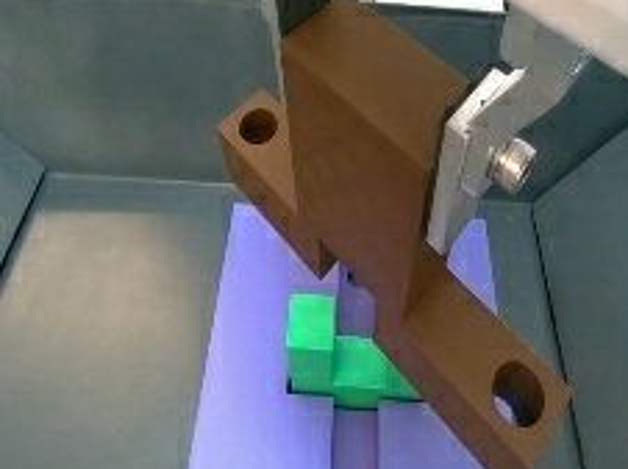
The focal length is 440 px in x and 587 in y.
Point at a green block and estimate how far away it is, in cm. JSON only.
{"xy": [312, 317], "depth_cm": 28.6}
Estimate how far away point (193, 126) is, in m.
0.433
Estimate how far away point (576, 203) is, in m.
0.419
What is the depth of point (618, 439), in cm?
33.3
